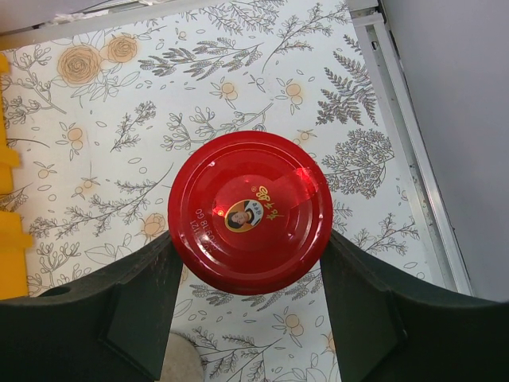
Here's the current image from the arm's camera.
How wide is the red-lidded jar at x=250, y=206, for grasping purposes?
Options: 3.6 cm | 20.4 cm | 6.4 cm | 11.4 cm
6.4 cm
